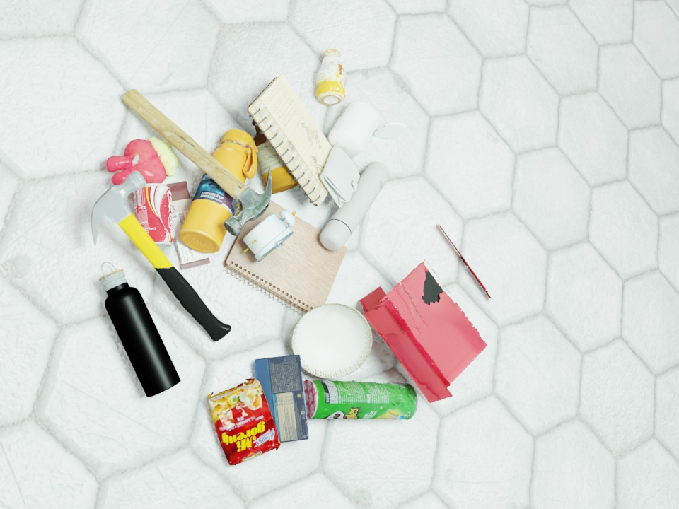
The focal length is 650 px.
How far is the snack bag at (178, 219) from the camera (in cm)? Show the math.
Opposite edges: (170, 183), (195, 267)
Physical span ≈ 15.6 cm
Apparent span = √((195 − 170)² + (267 − 183)²) = 88 px
Depth = focal length × physical span ÷ apparent span = 650 × 15.6 ÷ 88 = 115.2 cm
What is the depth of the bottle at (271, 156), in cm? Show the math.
Opposite edges: (254, 125), (296, 186)
Physical span ≈ 14.2 cm
Apparent span = √((296 − 254)² + (186 − 125)²) = 74 px
Depth = focal length × physical span ÷ apparent span = 650 × 14.2 ÷ 74 = 124.7 cm
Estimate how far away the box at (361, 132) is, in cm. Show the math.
Opposite edges: (346, 107), (395, 138)
Physical span ≈ 11.9 cm
Apparent span = √((395 − 346)² + (138 − 107)²) = 58 px
Depth = focal length × physical span ÷ apparent span = 650 × 11.9 ÷ 58 = 133.4 cm
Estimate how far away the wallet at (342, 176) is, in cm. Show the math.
Opposite edges: (333, 146), (341, 206)
Physical span ≈ 11.8 cm
Apparent span = √((341 − 333)² + (206 − 146)²) = 61 px
Depth = focal length × physical span ÷ apparent span = 650 × 11.8 ÷ 61 = 125.7 cm
